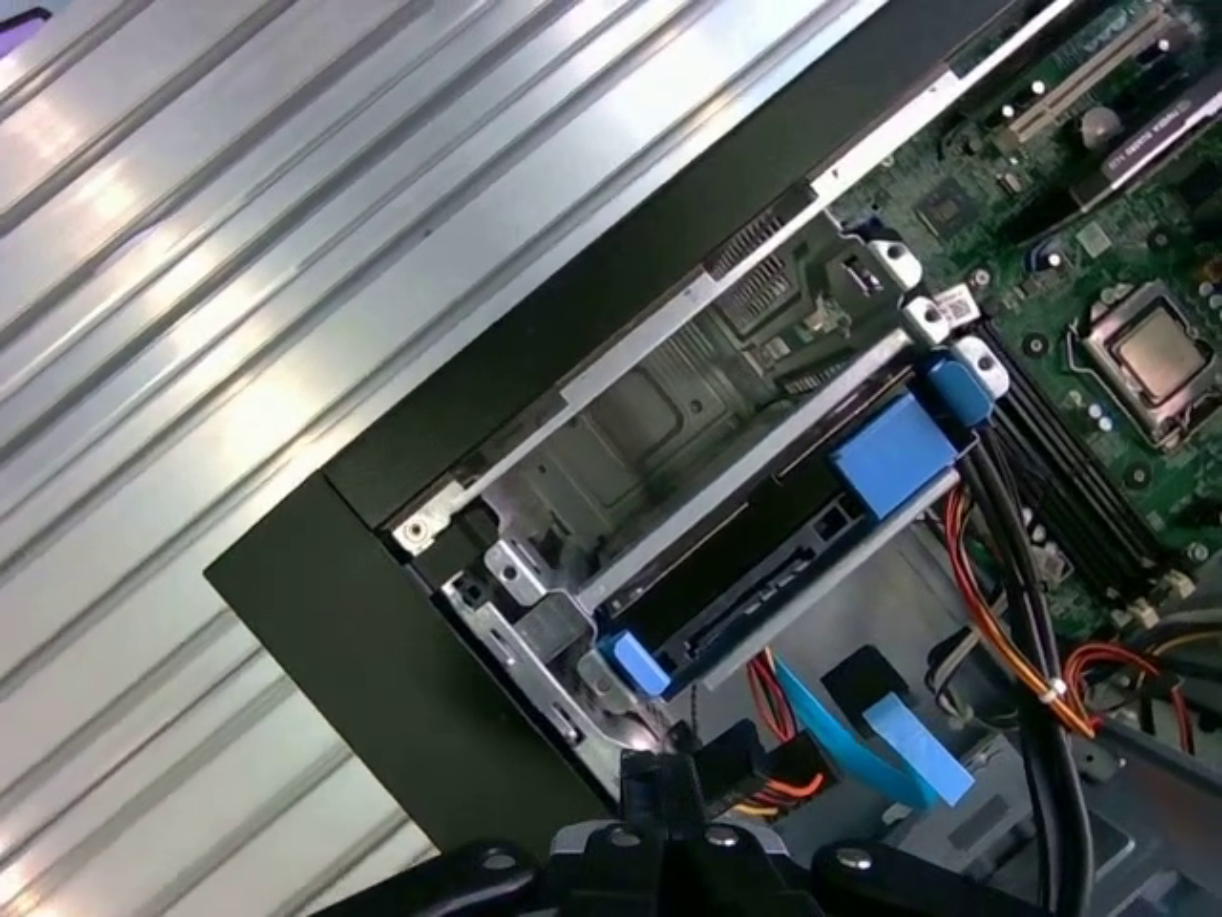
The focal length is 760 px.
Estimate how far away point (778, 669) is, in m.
0.235
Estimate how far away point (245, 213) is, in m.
0.339
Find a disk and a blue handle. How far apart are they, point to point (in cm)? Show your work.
Disk: pixel (755, 558), depth ≈ 19.2 cm
Blue handle: pixel (892, 457), depth ≈ 18.8 cm
Offset across the image ≈ 4.2 cm
Depth offset = 19.2 − 18.8 = 0.4 cm
Total distance = √(offset across the image² + depth offset²) = √(4.2² + 0.4²) = 4.2 cm
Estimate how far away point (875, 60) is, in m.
0.172
